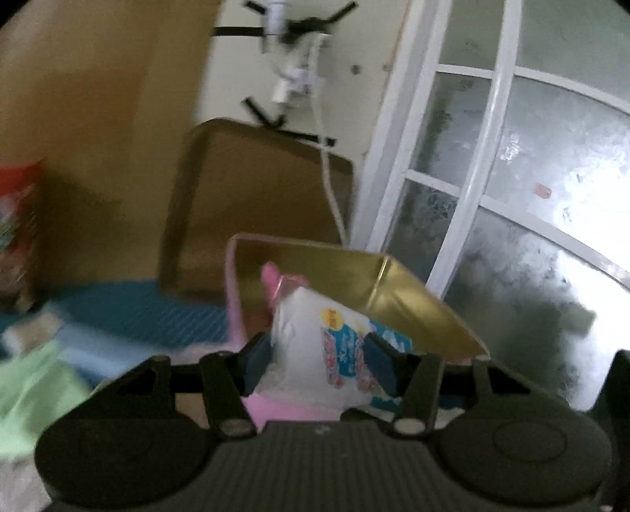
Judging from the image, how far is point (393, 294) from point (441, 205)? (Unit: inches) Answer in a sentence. Measured point to point, point (393, 294) and point (441, 205) are 8.4 inches apart.
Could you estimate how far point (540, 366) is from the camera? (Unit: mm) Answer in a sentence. From the lens, point (540, 366) is about 385 millimeters away.
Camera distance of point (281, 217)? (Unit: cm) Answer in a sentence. The distance from the camera to point (281, 217) is 53.9 centimeters.
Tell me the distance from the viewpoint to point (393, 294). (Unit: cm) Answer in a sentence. Along the camera's viewing axis, point (393, 294) is 52.8 centimeters out.
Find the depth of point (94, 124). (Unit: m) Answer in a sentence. Looking through the camera, point (94, 124) is about 0.281 meters away.
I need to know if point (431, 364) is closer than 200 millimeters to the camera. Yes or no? Yes.
